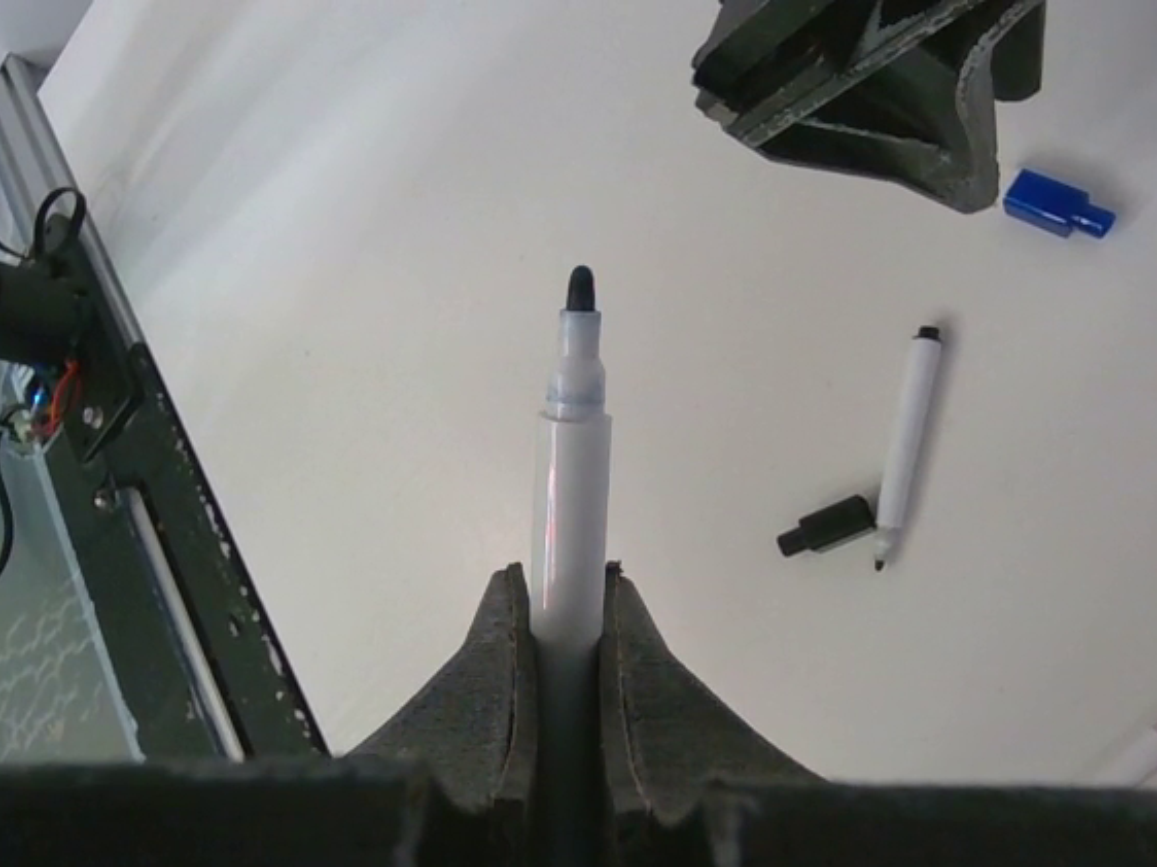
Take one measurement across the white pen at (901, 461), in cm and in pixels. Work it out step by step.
True span: about 8.6 cm
Endpoints: (878, 569), (930, 327)
Span in pixels = sqrt((930 - 878)^2 + (569 - 327)^2) = 248 px
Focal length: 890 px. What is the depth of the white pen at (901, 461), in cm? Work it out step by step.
Depth = focal length * true span / span in pixels = 890 * 8.6 / 248 = 30.9 cm
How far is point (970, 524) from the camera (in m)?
0.297
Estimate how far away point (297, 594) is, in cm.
46.4
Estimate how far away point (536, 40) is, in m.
0.432
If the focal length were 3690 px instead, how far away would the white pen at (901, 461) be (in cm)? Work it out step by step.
Depth = focal length * true span / span in pixels = 3690 * 8.6 / 248 = 128.0 cm
